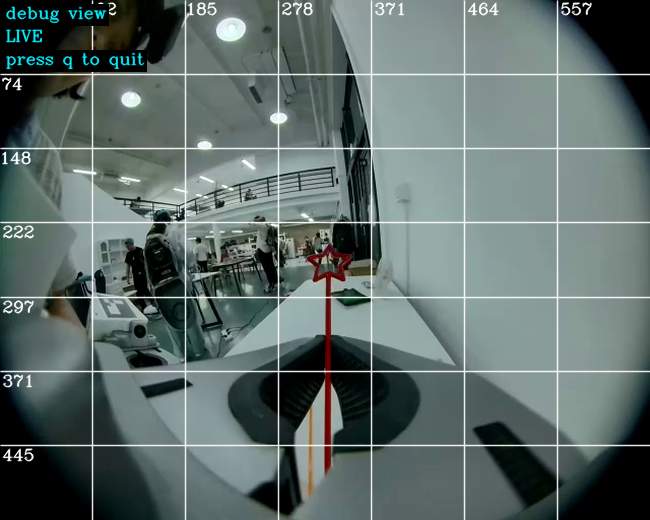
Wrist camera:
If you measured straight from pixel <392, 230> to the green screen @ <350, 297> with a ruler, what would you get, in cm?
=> 51.6 cm
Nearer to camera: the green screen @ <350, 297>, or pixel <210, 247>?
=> the green screen @ <350, 297>
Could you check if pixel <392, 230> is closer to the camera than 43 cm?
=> no
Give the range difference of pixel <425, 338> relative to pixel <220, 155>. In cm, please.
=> -393.8 cm
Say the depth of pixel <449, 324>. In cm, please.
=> 43.1 cm
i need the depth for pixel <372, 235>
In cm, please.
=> 257.8 cm
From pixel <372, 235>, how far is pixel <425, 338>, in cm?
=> 235.6 cm
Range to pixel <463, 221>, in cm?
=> 34.9 cm
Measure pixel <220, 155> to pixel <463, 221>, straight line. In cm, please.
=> 701.2 cm
